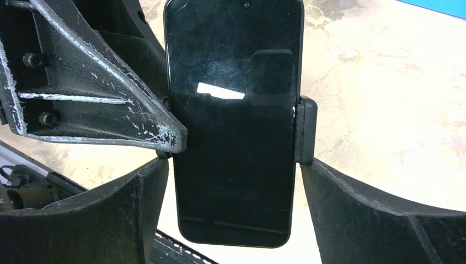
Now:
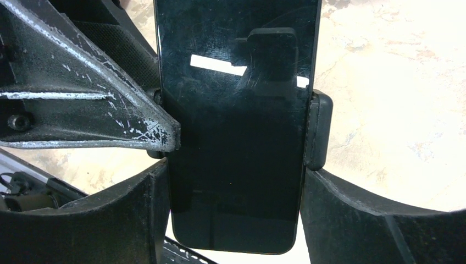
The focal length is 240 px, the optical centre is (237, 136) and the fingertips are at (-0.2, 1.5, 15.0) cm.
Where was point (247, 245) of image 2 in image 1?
[245, 238]
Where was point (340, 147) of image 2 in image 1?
[329, 152]
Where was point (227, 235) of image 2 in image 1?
[226, 229]
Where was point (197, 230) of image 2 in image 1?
[199, 223]
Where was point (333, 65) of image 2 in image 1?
[326, 74]
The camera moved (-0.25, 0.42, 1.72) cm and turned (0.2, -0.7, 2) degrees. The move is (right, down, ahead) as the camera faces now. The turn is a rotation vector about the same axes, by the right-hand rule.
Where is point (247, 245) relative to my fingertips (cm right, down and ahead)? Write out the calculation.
Same point in image 1: (245, 238)
Lens distortion: small
Corrected for the turn = (245, 238) rotated by (-0.2, 0.7, -2) degrees = (252, 239)
Parallax in y = 239 - 245 = -6 px, too small to triangulate
Depth: about 13.4 cm
Right of the camera = (x - centre x) * depth / focal length = (247 - 237) * 13.4 / 240 = 0.6 cm
Down from the camera = (y - centre y) * depth / focal length = (245 - 136) * 13.4 / 240 = 6.1 cm
Offset = (right, down, depth) - fingertips = (0.6, 6.1, 13.4) - (-0.2, 1.5, 15.0) = (0.8, 4.6, -1.6) cm
Between the fingers? maybe
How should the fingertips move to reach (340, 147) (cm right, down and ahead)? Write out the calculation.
Same point in image 1: (329, 152)
Lens distortion: small
Corrected for the turn = (329, 152) rotated by (-0.2, 0.7, -2) degrees = (333, 150)
Parallax in x = 333 - 340 = -7 px, too small to triangulate
Depth: about 31.8 cm
Right of the camera: about 13.8 cm
Down from the camera: about 1.6 cm
Offset = (right, down, depth) - fingertips = (13.8, 1.6, 31.8) - (-0.2, 1.5, 15.0) = (14.0, 0.1, 16.8) cm
Between the fingers? no
